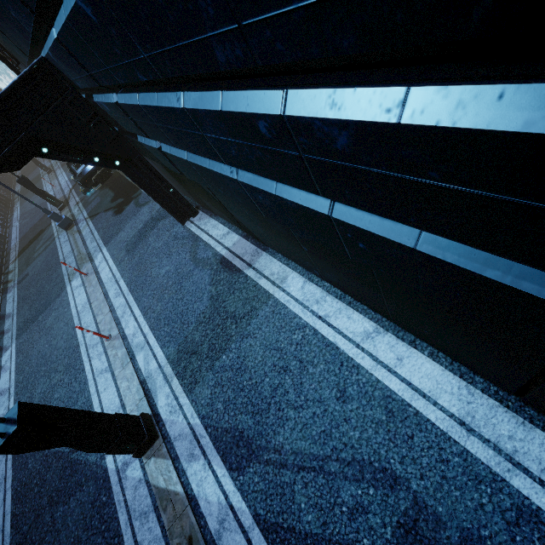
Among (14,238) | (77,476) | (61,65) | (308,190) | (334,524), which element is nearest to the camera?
(308,190)

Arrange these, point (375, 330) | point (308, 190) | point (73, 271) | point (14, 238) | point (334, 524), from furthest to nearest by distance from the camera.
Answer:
point (14, 238), point (73, 271), point (375, 330), point (334, 524), point (308, 190)

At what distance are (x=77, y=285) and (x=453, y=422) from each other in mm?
12496

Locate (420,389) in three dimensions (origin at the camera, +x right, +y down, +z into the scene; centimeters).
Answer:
(213, 169, 392)

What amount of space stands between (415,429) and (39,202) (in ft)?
91.5

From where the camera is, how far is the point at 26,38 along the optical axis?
540 cm

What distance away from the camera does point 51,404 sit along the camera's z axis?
777 centimetres

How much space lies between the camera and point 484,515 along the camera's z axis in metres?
3.06

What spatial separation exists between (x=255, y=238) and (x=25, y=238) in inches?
765

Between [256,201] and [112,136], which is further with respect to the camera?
[112,136]

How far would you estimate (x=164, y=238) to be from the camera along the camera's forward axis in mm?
9461

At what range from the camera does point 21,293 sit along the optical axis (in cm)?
1325

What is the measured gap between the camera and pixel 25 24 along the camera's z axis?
14.6 feet

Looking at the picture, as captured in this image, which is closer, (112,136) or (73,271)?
(112,136)

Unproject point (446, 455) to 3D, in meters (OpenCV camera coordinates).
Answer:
(2.21, 2.31, 3.45)

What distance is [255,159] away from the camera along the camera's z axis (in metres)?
2.41

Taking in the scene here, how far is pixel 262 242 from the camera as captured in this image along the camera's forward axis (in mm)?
6848

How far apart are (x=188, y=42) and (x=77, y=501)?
820 cm

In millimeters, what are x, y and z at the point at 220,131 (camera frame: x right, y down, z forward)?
(-473, -1272, 2459)

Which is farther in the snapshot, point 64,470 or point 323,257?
point 64,470

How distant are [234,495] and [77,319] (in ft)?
27.1

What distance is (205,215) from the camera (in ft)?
29.5

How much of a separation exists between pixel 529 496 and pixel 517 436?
1.87ft
